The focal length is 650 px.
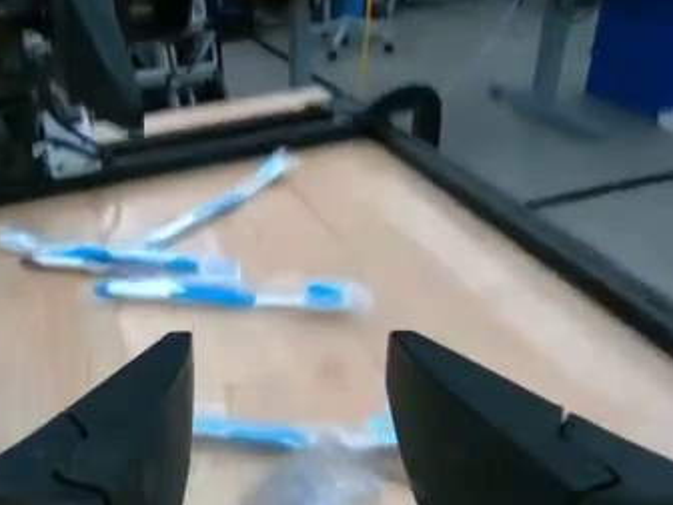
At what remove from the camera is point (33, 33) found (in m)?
0.23

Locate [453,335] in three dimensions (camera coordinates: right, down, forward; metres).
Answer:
(0.071, 0.052, 0.423)

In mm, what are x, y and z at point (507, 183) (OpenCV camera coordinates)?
(607, -253, 2480)

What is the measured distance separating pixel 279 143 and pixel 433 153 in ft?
0.50

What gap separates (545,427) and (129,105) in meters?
0.15

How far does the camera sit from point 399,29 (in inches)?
171.22

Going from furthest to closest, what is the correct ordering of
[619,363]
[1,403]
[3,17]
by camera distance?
[619,363] > [1,403] > [3,17]

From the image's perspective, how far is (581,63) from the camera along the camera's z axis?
3.65 meters

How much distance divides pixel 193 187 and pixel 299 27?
217.3cm

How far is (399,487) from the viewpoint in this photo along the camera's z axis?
323 millimetres

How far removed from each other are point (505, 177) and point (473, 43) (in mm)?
1815

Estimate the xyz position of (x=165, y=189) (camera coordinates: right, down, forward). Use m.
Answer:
(-0.161, -0.059, 0.588)

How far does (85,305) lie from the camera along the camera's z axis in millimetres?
435

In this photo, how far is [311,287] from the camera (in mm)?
456

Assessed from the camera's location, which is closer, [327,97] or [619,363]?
[619,363]

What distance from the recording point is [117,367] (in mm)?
384

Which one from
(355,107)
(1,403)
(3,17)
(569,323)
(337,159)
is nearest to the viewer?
(3,17)

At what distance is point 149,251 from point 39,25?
0.28 meters

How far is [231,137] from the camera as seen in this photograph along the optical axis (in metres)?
0.66

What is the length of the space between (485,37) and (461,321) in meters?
4.00

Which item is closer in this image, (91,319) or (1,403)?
(1,403)

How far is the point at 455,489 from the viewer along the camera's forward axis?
0.276 feet

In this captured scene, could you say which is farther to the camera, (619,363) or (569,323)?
(569,323)
